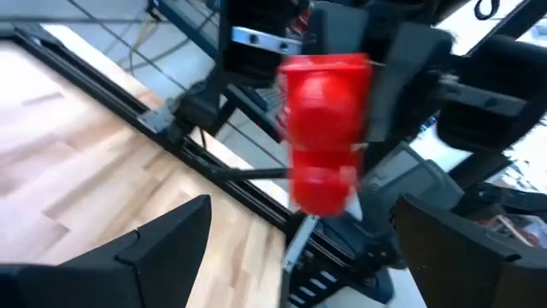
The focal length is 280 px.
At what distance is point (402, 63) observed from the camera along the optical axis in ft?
0.415

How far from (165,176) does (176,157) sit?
7.5cm

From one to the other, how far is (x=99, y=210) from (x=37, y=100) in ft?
0.828

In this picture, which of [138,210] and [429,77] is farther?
[138,210]

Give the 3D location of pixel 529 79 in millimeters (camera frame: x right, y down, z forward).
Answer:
(135, -41, 146)

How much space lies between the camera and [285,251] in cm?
64.7

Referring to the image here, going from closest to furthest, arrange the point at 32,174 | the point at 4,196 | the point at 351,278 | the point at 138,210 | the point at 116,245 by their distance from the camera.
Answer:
the point at 116,245 → the point at 4,196 → the point at 32,174 → the point at 138,210 → the point at 351,278

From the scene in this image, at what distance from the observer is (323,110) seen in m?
0.091

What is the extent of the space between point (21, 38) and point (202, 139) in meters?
0.410

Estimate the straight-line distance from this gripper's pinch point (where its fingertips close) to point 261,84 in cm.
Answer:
10.9

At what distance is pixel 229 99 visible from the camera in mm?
1050

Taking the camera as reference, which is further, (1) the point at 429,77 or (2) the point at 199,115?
(2) the point at 199,115

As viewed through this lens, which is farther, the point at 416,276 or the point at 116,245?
the point at 416,276

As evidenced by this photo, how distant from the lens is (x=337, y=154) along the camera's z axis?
96 mm

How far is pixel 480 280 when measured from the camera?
65 millimetres

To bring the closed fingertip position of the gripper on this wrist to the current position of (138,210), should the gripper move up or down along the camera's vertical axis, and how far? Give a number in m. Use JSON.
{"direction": "down", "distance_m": 0.072}

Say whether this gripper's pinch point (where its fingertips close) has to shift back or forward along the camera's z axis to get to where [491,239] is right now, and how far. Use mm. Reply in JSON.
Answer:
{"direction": "back", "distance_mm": 41}

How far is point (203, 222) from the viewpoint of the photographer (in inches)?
3.83

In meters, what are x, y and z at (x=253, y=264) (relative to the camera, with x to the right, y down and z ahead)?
(-0.045, 0.216, 0.553)

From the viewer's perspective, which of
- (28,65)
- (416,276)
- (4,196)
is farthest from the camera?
(28,65)

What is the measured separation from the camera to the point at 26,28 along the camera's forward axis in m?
0.580

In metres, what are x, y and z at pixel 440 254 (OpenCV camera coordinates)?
(0.047, 0.028, 0.078)

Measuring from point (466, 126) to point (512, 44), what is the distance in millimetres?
49

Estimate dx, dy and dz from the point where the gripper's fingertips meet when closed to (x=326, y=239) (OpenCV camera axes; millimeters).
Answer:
(128, 211, 653)

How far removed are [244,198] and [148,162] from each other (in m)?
0.230

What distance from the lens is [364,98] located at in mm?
98

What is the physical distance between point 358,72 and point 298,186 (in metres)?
0.045
